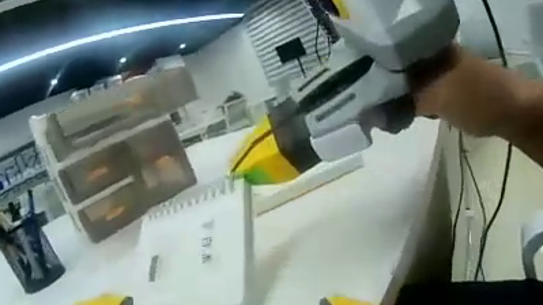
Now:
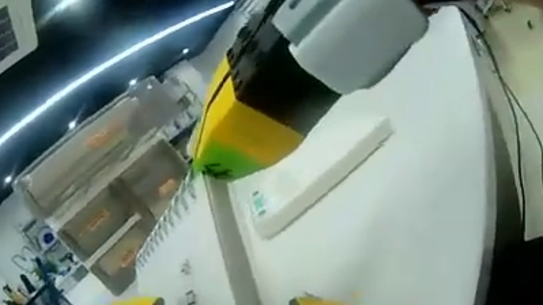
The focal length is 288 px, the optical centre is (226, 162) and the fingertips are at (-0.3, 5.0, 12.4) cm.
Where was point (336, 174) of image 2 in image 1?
[316, 182]
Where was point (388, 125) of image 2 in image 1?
[360, 159]
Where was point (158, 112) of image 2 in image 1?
[170, 98]
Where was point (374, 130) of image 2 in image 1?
[350, 159]
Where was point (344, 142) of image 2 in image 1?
[327, 166]
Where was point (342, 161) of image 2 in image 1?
[322, 174]
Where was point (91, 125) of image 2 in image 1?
[111, 90]
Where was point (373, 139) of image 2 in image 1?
[348, 165]
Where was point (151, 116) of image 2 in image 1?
[164, 99]
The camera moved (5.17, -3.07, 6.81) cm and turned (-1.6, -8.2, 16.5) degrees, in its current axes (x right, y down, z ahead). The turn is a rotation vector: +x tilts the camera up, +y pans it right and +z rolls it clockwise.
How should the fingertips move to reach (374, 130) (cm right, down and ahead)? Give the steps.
Same point in image 1: (350, 159)
Lens distortion: significant, but it mostly cancels in the depth
With the camera's turn undone = (350, 159) rotated by (1.6, 8.2, -16.5) degrees = (394, 106)
Shift in y = 106 - 130 = -24 px
Pixels from centre = 106 - 162 = -56 px
Depth = (focal length · move down - pixels from centre · move ahead) / shift = (288 · (-3.07) - (-56) · 6.81) / (-24) = (-884.16 - (-381.36)) / (-24) = -502.8 / (-24) = 20.9 cm
Right of the camera ≈ 11.9 cm
Down from the camera ≈ -2.6 cm
Offset = (right, down, depth) - fingertips = (11.9, -2.6, 20.9) - (-0.3, 5.0, 12.4) = (12.2, -7.6, 8.5) cm
Between the fingers? no
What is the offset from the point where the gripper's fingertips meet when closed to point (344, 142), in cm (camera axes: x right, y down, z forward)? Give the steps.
Same point in image 1: (327, 166)
Lens distortion: too large to triangulate
Estimated depth ≈ 23.3 cm
Right of the camera ≈ 10.2 cm
Down from the camera ≈ -1.7 cm
Offset = (right, down, depth) - fingertips = (10.2, -1.7, 23.3) - (-0.3, 5.0, 12.4) = (10.5, -6.7, 10.9) cm
Between the fingers? no
